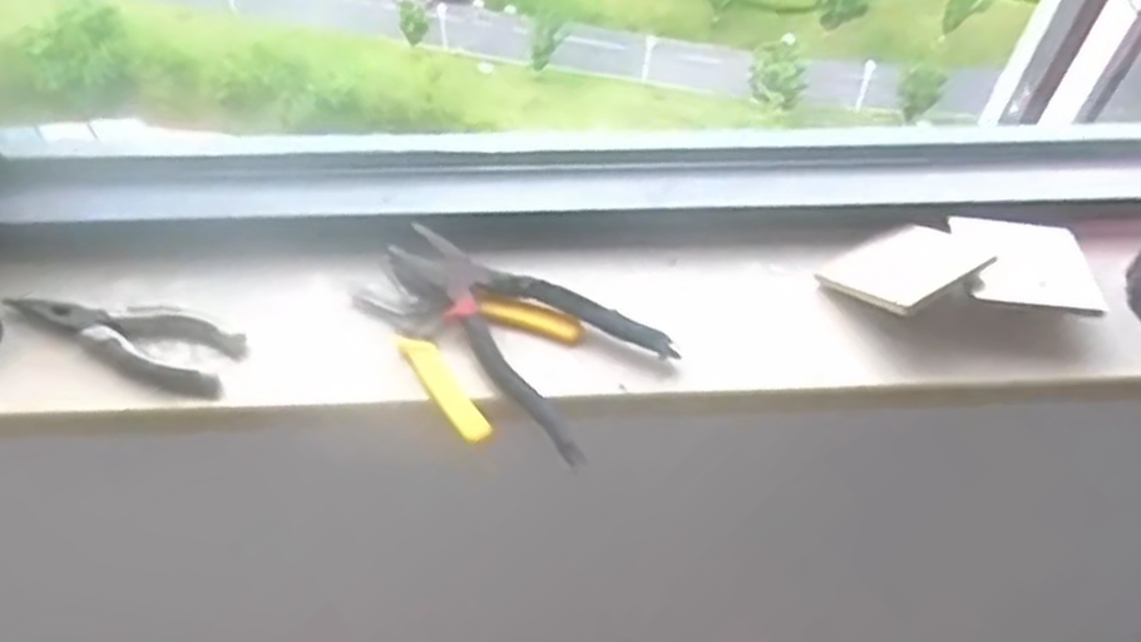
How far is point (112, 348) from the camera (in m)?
0.617
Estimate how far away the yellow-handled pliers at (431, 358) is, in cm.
64.1
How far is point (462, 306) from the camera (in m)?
0.623
